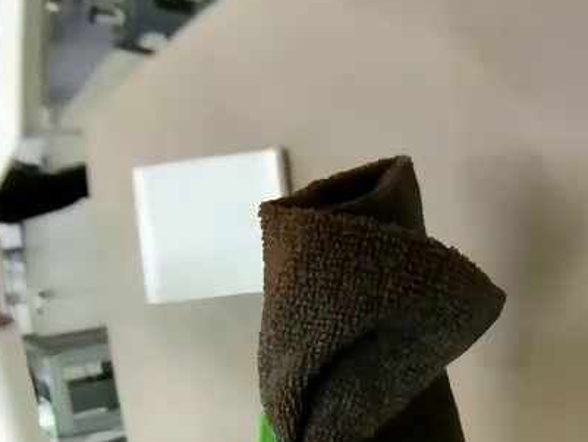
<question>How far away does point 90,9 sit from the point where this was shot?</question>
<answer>Depth: 68.7 in.</answer>
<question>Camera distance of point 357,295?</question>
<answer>Estimated at 4.6 in.</answer>
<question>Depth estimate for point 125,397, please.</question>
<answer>Point 125,397 sits about 29.2 in away.</answer>
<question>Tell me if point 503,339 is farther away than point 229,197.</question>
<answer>No.</answer>
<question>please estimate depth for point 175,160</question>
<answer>I'd say 21.8 in.</answer>
